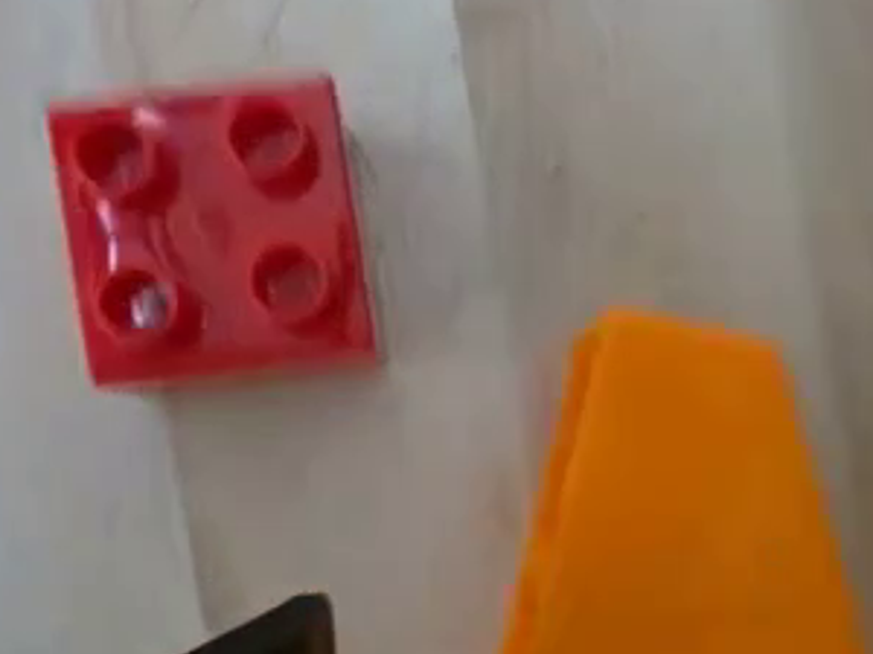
Determine the physical width of the red block at (213,233). Round it. Write numbers in words. Answer: three centimetres
Distance of the orange block at (694,632) from the lens? Round it. Write numbers in words. Answer: ten centimetres
